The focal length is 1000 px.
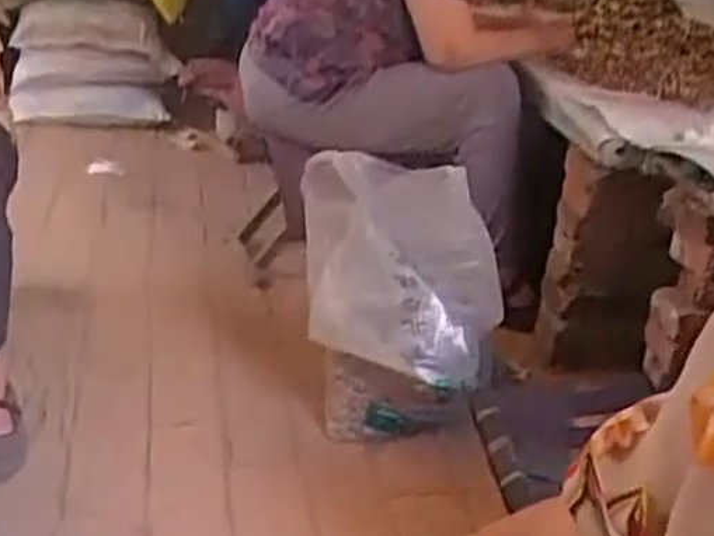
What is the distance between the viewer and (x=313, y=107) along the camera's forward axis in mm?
1937

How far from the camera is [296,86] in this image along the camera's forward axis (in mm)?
1874

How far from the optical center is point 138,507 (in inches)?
57.15

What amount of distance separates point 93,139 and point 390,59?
45.19 inches

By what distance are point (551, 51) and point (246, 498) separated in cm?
117.4

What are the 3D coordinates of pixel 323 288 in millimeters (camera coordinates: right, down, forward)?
(-55, 33, 1629)

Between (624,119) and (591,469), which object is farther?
(624,119)

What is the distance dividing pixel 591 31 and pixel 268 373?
1118mm

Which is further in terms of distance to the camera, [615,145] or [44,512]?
[615,145]

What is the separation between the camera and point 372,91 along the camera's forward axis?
1.972 meters

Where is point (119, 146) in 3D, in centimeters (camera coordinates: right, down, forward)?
(-64.5, -33.1, 274.2)

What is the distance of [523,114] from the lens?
197.0cm

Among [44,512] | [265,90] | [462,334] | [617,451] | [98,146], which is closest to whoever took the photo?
[617,451]

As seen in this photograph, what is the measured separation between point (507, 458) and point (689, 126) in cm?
89.5

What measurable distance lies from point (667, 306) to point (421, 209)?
0.466m

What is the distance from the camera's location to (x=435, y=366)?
60.39 inches

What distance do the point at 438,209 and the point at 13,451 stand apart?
2.302 ft

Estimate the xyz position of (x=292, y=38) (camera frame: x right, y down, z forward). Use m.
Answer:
(-0.122, -0.435, 1.896)

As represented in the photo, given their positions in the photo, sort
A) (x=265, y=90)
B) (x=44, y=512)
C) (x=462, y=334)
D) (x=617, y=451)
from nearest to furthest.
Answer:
(x=617, y=451) → (x=44, y=512) → (x=462, y=334) → (x=265, y=90)

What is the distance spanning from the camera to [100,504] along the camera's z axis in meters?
1.446

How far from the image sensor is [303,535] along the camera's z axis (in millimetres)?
1408

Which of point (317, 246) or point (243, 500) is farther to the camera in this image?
point (317, 246)

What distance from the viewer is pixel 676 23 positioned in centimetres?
246.4
